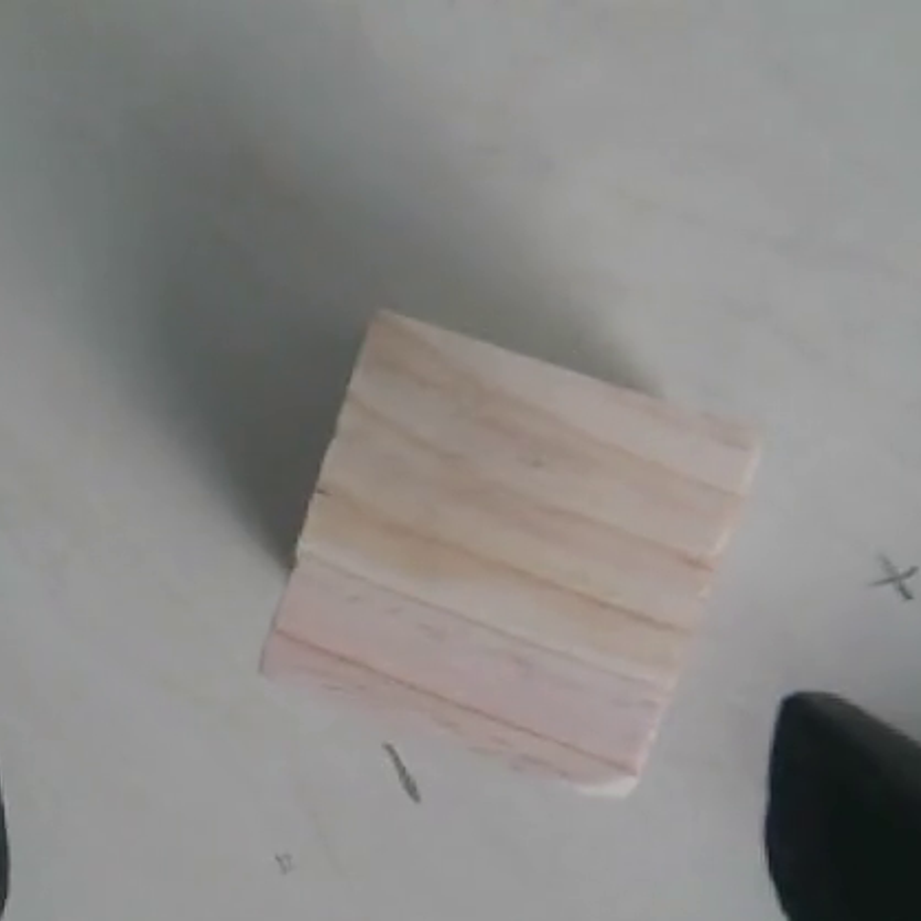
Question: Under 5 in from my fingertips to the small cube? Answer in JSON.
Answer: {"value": true}

